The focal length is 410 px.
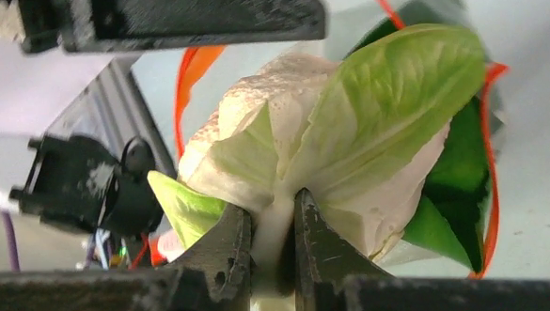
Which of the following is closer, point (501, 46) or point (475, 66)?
point (475, 66)

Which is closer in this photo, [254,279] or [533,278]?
[254,279]

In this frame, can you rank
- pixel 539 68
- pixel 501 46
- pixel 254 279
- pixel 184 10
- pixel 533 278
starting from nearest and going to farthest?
pixel 254 279 < pixel 184 10 < pixel 533 278 < pixel 539 68 < pixel 501 46

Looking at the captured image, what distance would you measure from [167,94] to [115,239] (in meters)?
0.206

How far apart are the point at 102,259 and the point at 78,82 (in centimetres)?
33.6

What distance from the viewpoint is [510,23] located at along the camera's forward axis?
34.3 centimetres

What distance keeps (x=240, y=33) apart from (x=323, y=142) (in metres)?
0.048

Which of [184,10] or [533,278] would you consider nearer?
[184,10]

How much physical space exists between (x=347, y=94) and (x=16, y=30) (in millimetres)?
98

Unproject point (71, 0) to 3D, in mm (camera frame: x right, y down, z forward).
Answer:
(-58, -45, 116)

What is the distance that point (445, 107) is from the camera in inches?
5.57

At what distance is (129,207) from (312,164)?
1.128 ft

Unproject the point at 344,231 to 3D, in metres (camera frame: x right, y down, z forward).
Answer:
(0.023, 0.025, 0.131)

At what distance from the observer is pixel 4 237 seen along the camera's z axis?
636 mm

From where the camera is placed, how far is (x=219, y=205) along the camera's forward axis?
0.428ft

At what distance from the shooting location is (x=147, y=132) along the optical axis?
1.801ft

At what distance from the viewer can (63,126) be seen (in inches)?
26.74

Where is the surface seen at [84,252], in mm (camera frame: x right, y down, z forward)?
(-240, 122, 508)

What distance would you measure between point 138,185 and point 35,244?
9.17 inches

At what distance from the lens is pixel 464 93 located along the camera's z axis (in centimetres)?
14.2

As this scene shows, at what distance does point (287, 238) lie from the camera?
11.5cm

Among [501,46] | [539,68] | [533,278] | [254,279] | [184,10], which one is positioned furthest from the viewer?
[501,46]

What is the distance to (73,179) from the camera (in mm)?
370
